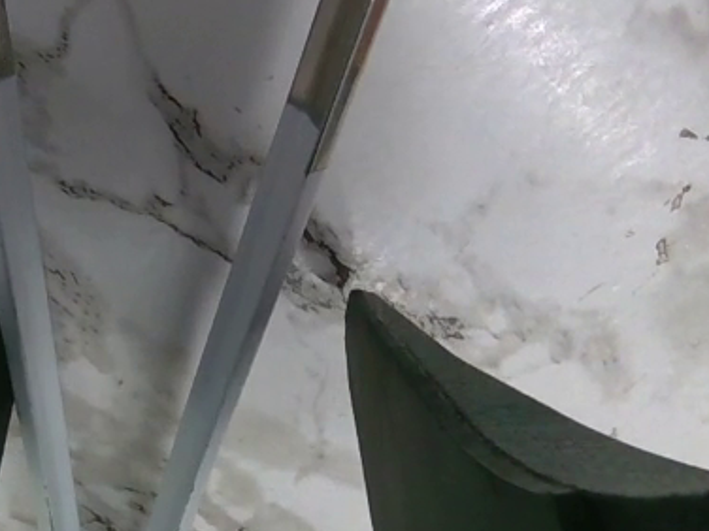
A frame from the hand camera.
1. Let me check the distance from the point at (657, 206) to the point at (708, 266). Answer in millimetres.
22 millimetres
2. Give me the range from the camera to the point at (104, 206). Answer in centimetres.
13.6 centimetres
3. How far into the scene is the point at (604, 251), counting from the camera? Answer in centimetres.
16.7 centimetres
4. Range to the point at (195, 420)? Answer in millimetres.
171 millimetres
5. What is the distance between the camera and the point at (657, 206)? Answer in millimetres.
164 millimetres
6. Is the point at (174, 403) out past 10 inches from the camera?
no
